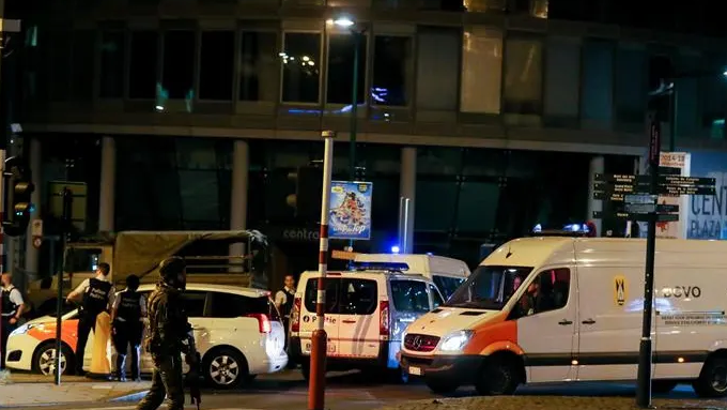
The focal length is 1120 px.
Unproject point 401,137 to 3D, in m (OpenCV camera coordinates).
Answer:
(1.32, -2.35, 39.10)

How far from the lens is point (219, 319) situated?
18.2m

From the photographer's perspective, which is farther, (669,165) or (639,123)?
(639,123)

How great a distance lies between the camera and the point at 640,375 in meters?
15.1

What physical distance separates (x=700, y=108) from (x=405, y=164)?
12.4m

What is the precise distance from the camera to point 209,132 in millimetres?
39445

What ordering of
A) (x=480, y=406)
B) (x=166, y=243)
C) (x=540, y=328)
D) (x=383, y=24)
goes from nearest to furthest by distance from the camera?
(x=480, y=406) < (x=540, y=328) < (x=166, y=243) < (x=383, y=24)

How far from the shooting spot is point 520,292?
56.1 ft

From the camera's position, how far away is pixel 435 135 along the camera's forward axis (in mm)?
39150

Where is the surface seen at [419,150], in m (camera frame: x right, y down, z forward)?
(2.00, -1.94, 40.00)

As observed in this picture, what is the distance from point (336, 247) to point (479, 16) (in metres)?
9.77

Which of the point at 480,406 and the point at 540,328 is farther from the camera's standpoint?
the point at 540,328

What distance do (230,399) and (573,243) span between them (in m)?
5.82

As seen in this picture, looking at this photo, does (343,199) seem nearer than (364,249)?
Yes

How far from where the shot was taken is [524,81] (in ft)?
130

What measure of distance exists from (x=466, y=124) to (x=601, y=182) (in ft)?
77.3

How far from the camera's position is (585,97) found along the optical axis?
40294 mm

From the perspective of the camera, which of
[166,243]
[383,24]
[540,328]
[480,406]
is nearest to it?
[480,406]

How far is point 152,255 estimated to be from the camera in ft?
85.5

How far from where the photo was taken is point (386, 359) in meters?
19.7

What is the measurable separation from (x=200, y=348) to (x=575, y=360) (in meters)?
5.94

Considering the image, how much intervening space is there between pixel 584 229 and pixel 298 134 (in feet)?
67.2

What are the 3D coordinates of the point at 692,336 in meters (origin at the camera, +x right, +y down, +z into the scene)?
(5.30, 2.12, 18.03)
